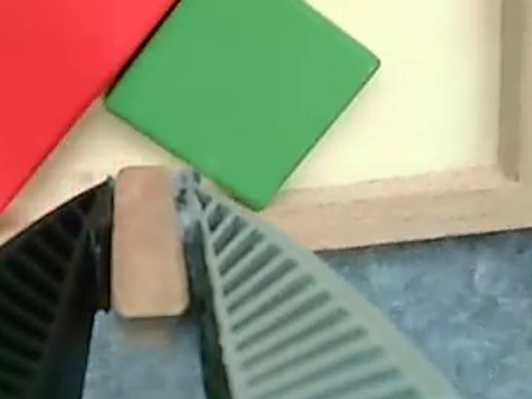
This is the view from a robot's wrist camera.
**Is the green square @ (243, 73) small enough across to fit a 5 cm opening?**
yes

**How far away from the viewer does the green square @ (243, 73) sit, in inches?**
5.5 in

